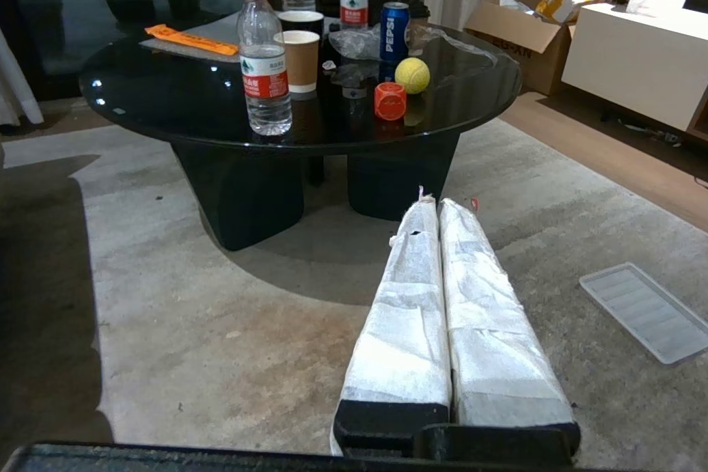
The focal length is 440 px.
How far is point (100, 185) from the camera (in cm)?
132.3
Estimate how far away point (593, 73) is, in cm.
182.7
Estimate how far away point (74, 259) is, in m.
1.068
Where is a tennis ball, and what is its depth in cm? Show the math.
Pixel: (411, 74)
Edges: (400, 62), (425, 88)
Apparent span = sqrt((425 - 400)^2 + (88 - 62)^2) = 36 px
True span: about 6.5 cm
Depth = focal length * true span / apparent span = 440 * 6.5 / 36 = 79.4 cm
